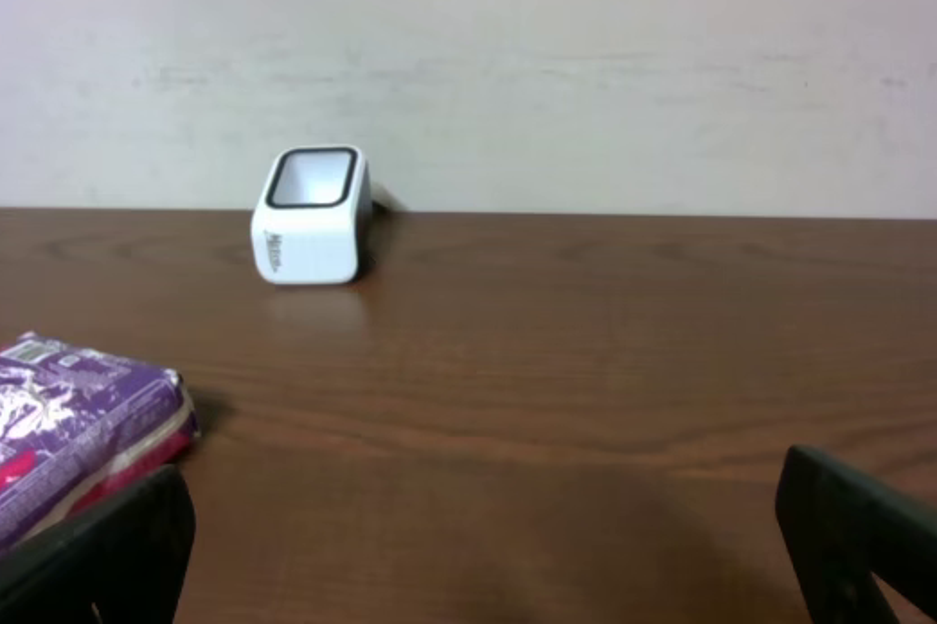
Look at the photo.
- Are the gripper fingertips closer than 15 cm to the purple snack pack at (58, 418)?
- No.
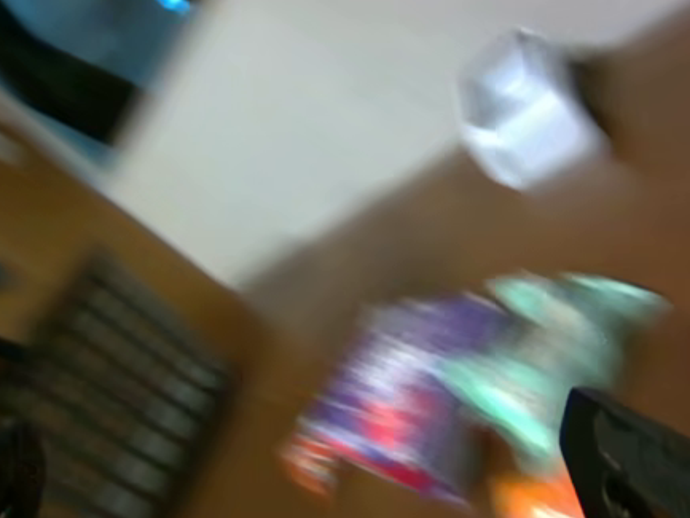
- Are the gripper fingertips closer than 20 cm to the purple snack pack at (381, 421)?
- No.
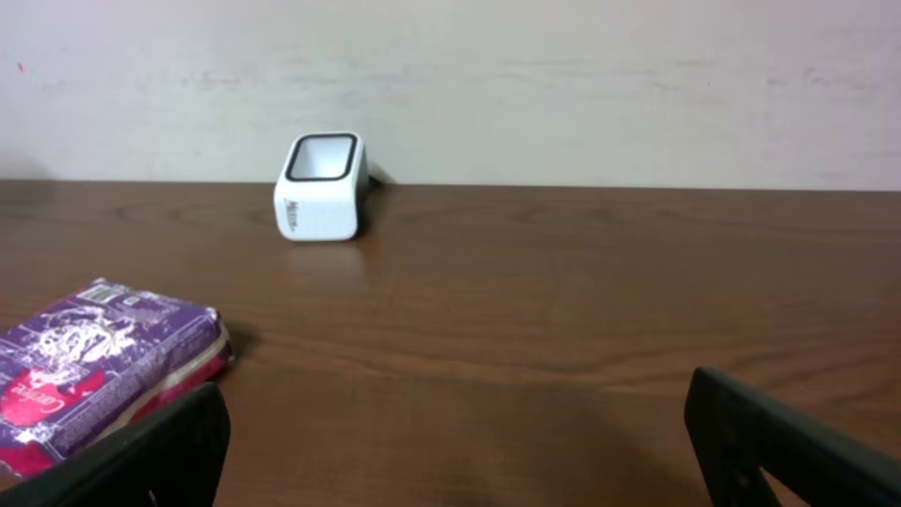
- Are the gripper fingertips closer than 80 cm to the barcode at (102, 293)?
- Yes.
